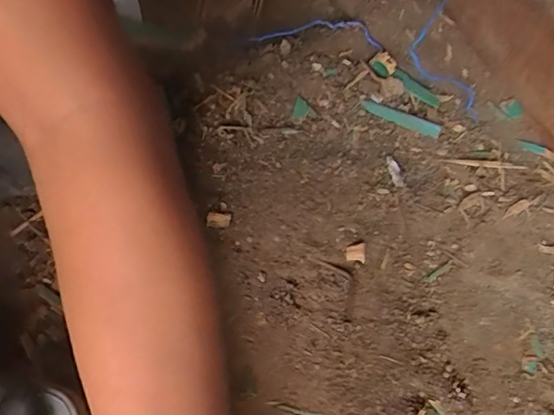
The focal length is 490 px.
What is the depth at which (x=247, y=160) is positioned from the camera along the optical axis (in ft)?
1.520

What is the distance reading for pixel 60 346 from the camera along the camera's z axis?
0.374 metres

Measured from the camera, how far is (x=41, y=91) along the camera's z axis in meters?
0.175

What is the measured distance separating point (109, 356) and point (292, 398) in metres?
0.208

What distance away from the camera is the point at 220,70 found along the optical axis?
48.7cm

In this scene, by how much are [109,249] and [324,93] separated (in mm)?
347

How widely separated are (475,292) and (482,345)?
4.1cm

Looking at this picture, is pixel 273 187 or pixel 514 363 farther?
pixel 273 187

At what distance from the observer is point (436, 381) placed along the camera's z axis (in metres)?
0.353

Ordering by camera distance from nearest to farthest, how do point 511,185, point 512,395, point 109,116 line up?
point 109,116 → point 512,395 → point 511,185

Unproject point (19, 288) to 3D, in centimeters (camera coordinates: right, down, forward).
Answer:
(-21.8, 6.9, 41.1)

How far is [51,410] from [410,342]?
25.8cm

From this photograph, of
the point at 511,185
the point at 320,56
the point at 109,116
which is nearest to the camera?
the point at 109,116

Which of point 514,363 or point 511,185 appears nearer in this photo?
point 514,363

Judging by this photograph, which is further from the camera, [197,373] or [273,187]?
[273,187]

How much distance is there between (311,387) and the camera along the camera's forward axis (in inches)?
14.06

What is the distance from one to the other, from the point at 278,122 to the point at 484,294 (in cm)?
24.1

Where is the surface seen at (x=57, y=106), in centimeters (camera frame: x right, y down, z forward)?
(-8.0, -3.7, 17.7)

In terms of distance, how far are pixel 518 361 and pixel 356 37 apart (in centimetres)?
34.4

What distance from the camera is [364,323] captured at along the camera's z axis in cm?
37.8

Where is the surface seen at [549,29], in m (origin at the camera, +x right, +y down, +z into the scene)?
(0.236, -0.154, 0.421)

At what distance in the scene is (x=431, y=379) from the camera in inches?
13.92

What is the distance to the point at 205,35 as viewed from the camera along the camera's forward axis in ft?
1.702
